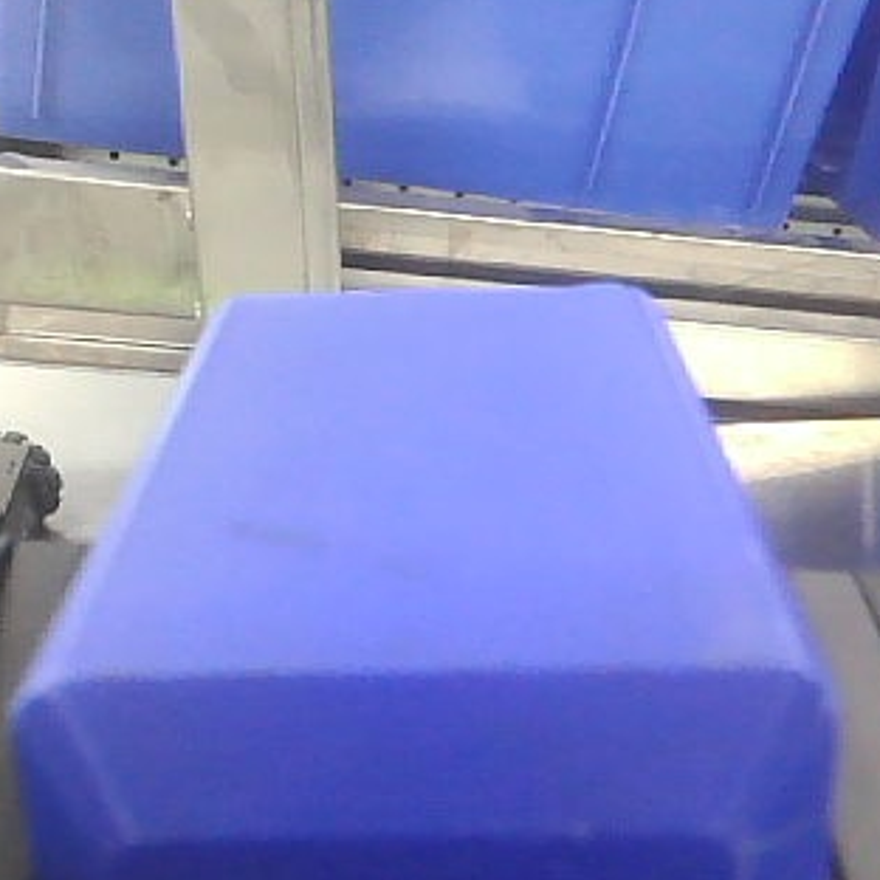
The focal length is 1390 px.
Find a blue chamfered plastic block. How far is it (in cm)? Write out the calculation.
Position in the image: (421, 715)
Edge pixels: (23, 688), (827, 688)
Span in the image = 827 − 23 = 804 px
Actual span ≈ 3.9 cm
Distance from the camera = focal length × actual span / span in the image = 1390 × 3.9 / 804 = 6.7 cm
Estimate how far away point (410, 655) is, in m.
0.070
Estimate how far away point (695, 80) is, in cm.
71.8
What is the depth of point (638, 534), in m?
0.079
